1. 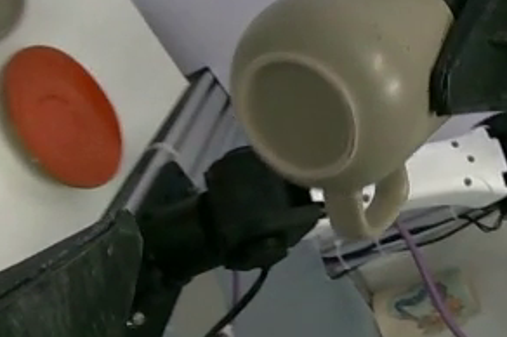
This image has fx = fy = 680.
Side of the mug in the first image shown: right.
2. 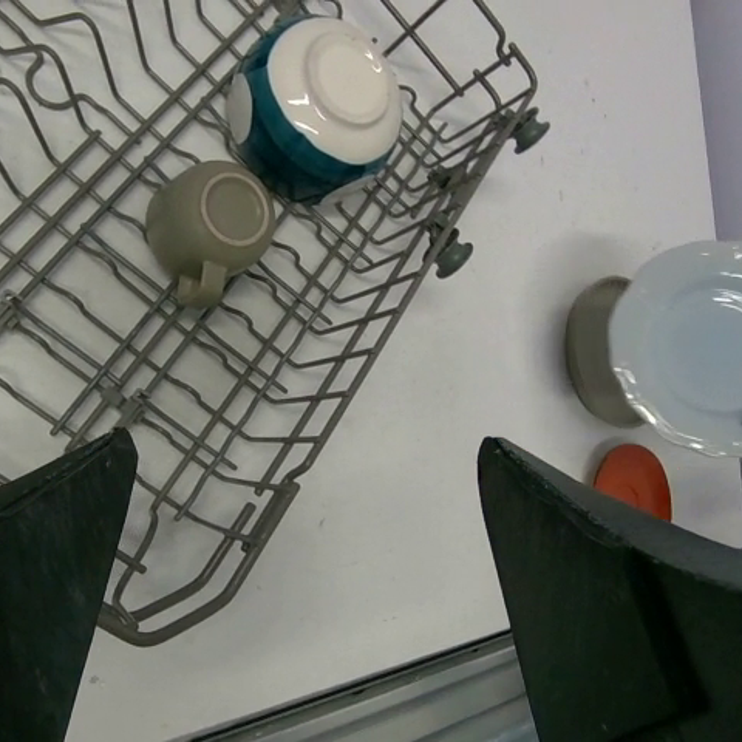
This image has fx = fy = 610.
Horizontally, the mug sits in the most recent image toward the left.
